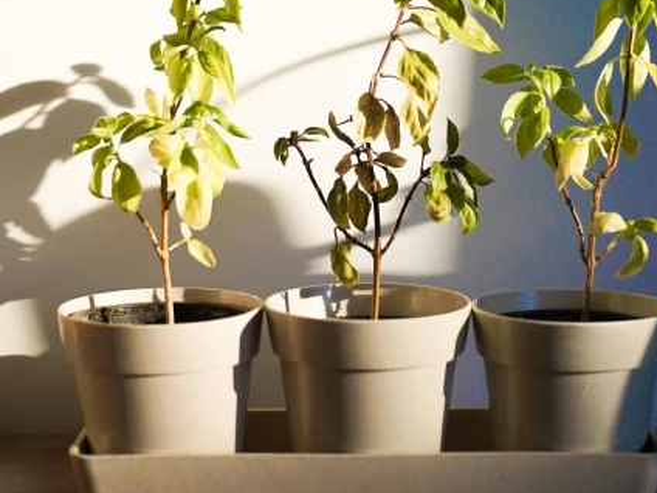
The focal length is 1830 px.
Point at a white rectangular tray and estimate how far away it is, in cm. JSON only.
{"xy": [368, 479], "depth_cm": 108.7}
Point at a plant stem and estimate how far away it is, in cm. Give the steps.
Location: (606, 174)
Edge pixels: (581, 320), (634, 25)
Size in pixels = √((634 - 581)² + (320 - 25)²) = 300 px
Actual size ≈ 18.8 cm
Distance from the camera = focal length · actual size / size in pixels = 1830 · 18.8 / 300 = 114.7 cm
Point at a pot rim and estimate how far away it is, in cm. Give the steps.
Location: (358, 290)
Edge pixels: (264, 303), (471, 301)
Size in pixels = √((471 - 264)² + (303 - 301)²) = 207 px
Actual size ≈ 13.0 cm
Distance from the camera = focal length · actual size / size in pixels = 1830 · 13.0 / 207 = 114.9 cm
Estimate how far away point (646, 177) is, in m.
1.271
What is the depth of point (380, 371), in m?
1.086
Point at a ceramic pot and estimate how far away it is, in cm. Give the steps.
Location: (368, 366)
Edge pixels: (282, 366), (453, 365)
Size in pixels = √((453 - 282)² + (366 - 365)²) = 171 px
Actual size ≈ 10.2 cm
Distance from the camera = focal length · actual size / size in pixels = 1830 · 10.2 / 171 = 109.2 cm
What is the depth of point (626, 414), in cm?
110.2
